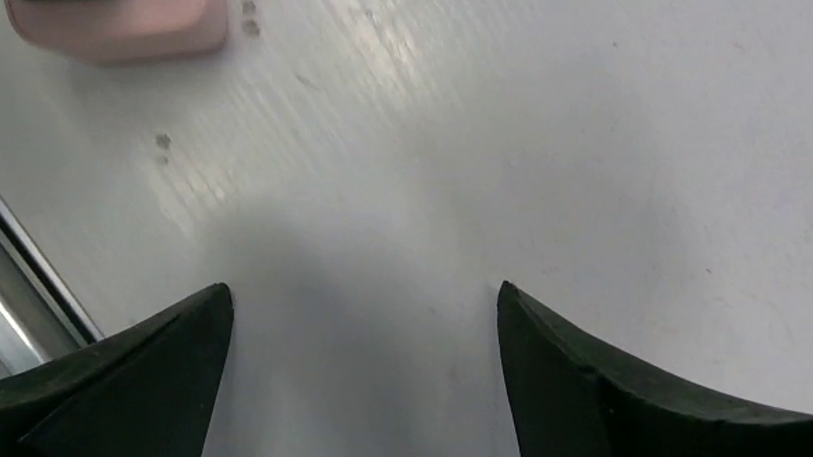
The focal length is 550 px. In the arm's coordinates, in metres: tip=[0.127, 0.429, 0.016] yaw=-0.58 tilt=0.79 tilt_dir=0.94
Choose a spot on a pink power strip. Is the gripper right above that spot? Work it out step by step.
Pink power strip: at (168, 11)
Spot straight below the gripper: (361, 294)
Error right in the picture ≈ -0.042 m
Error up in the picture ≈ 0.069 m
Picture right, in the arm's axes = (cos(yaw), sin(yaw)) = (cos(-0.58), sin(-0.58)) = (0.836, -0.548)
Picture up, in the arm's axes = (-sin(yaw), cos(yaw)) = (0.548, 0.836)
Move = error right · picture right + error up · picture up = -0.042 · (0.836, -0.548) + 0.069 · (0.548, 0.836) = (0.003, 0.081) m
New position = tip + move = (0.127, 0.429) + (0.003, 0.081) = (0.130, 0.510) m
Length of the move = √(0.003² + 0.081²) = 0.081 m
Lined up (within 0.02 m)? 0.081 ≥ 0.02, so no
